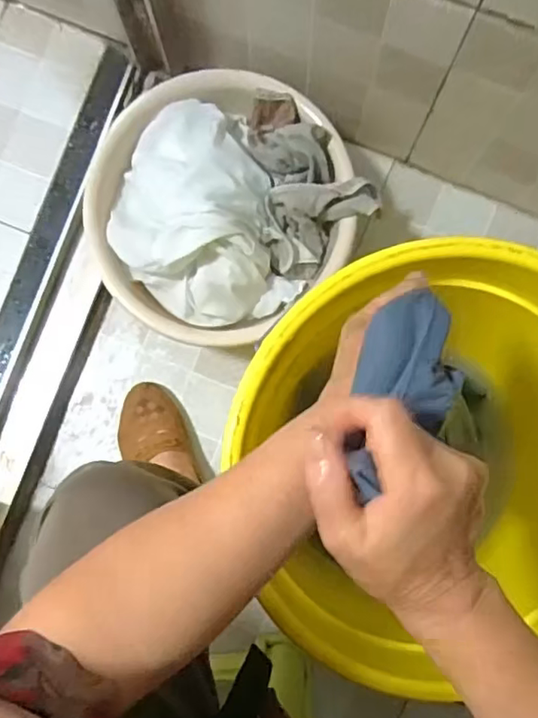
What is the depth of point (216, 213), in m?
0.648
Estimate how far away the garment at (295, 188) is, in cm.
68.4
